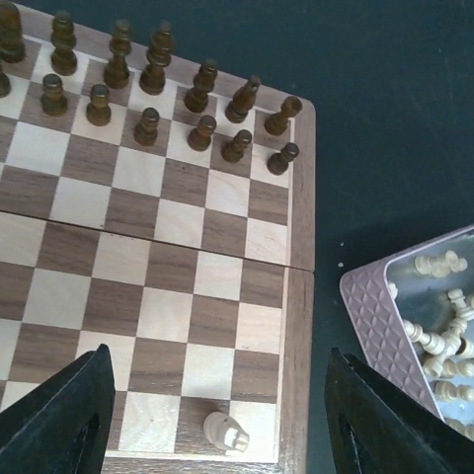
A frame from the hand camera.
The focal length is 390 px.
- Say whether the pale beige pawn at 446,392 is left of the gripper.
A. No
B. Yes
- A. No
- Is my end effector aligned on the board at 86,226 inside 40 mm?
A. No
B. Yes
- A. No
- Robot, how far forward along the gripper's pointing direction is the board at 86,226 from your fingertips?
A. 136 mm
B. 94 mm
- A. 136 mm
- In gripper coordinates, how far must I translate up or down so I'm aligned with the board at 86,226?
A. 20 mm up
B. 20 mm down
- B. 20 mm down
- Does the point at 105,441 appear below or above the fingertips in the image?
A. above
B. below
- B. below
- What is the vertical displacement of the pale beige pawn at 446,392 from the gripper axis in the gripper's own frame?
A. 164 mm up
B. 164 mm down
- B. 164 mm down
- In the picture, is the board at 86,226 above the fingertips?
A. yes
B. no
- A. yes
